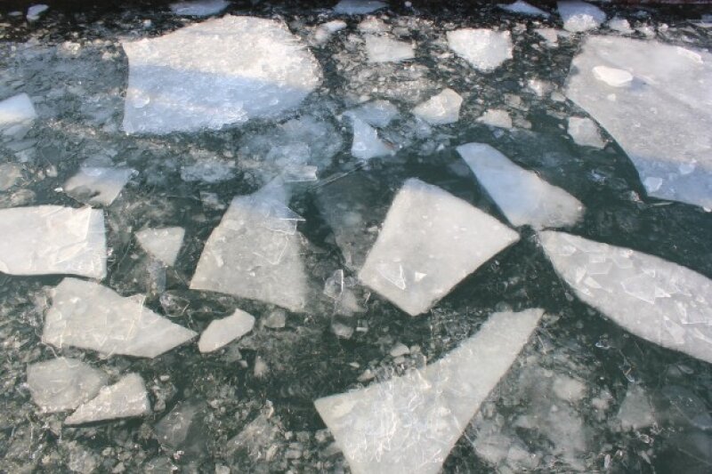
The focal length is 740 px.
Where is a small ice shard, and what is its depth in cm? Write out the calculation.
Pixel: (424, 402)
Opposite edges: (344, 455), (542, 313)
Size in the image = √((542 - 344)² + (455 - 313)²) = 244 px
Real size ≈ 131.8 cm
Distance = focal length × real size / size in the image = 740 × 131.8 / 244 = 399.7 cm
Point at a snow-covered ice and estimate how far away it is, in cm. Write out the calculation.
Pixel: (430, 246)
Opposite edges: (368, 285), (483, 212)
Size in the image = √((483 - 368)² + (285 - 212)²) = 136 px
Real size ≈ 85.4 cm
Distance = focal length × real size / size in the image = 740 × 85.4 / 136 = 464.7 cm
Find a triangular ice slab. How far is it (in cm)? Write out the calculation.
Pixel: (108, 323)
Opposite edges: (49, 309), (190, 339)
Size in the image = √((190 - 49)² + (339 - 309)²) = 144 px
Real size ≈ 83.2 cm
Distance = focal length × real size / size in the image = 740 × 83.2 / 144 = 427.6 cm
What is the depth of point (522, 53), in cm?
608.4
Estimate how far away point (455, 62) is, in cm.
597.3
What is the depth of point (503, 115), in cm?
551.5
